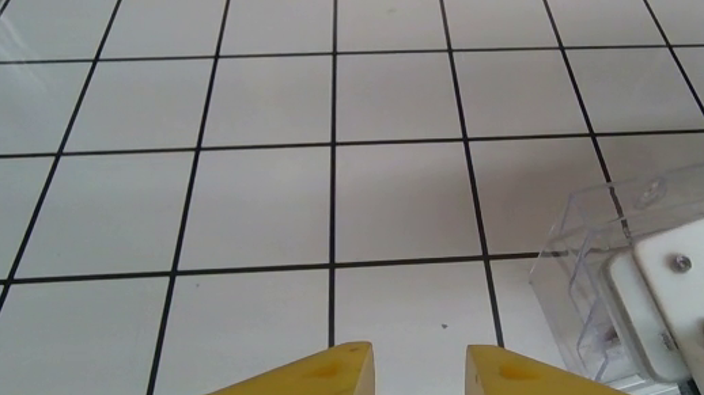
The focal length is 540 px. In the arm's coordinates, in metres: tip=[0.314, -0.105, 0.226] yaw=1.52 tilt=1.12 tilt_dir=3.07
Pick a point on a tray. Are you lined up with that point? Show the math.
Tray: pixel (586, 253)
Spot straight below the gripper: below the image
Gap right in the image ≈ 0.123 m
Gap up in the image ≈ 0.146 m
Image right, in the arm's axes = (cos(yaw), sin(yaw)) = (cos(1.52), sin(1.52)) = (0.051, 0.999)
Image up, in the arm's axes = (-sin(yaw), cos(yaw)) = (-0.999, 0.051)
Move = gap right · image right + gap up · image up = 0.123 · (0.051, 0.999) + 0.146 · (-0.999, 0.051) = (-0.140, 0.130) m
New position = tip + move = (0.314, -0.105) + (-0.140, 0.130) = (0.174, 0.025) m
Distance to move = √((-0.140)² + 0.130²) = 0.191 m
Lined up (within 0.02 m)? 0.191 ≥ 0.02, so no
